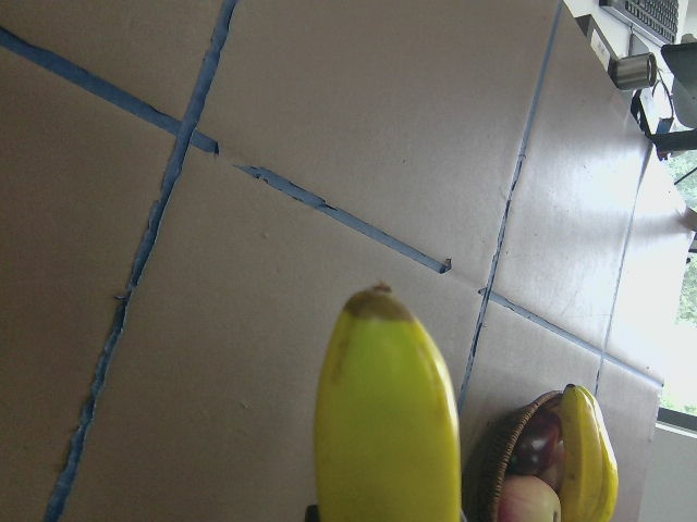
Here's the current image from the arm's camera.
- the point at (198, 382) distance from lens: 34.8 cm.
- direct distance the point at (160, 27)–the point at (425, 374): 27.5 cm.
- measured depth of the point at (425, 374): 15.4 cm.
